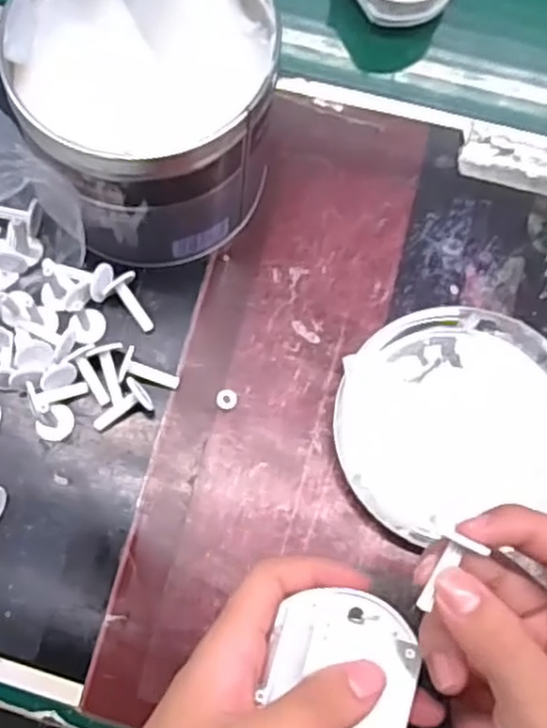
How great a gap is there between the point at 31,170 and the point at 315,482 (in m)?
0.222

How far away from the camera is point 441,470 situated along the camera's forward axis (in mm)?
389

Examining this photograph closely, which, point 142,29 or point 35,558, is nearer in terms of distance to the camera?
point 35,558

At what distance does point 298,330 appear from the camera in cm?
41.1

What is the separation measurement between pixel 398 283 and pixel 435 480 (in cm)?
11.2

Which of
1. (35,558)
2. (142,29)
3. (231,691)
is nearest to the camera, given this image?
(231,691)

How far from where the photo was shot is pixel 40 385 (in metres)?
0.376

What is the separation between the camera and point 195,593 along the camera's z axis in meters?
0.365

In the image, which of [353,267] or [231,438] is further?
[353,267]

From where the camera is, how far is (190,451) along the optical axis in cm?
38.4

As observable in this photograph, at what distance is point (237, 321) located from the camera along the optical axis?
0.409 metres

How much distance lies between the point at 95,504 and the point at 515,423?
0.739 ft

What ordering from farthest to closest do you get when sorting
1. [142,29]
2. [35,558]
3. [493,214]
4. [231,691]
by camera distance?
[493,214] → [142,29] → [35,558] → [231,691]

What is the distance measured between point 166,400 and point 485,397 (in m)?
0.170

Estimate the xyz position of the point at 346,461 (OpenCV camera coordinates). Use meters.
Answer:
(0.037, 0.051, 0.382)

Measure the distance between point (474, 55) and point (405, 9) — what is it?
0.615 m

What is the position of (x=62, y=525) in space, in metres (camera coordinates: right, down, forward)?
(-0.110, 0.084, 0.368)

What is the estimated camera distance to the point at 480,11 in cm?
98.9

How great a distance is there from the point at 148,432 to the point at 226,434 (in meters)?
0.042

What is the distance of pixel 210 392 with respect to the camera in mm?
395

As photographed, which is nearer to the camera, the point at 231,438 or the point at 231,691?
the point at 231,691

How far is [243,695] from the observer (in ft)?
0.869

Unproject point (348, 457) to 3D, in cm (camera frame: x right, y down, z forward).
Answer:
(3.8, 4.9, 38.2)
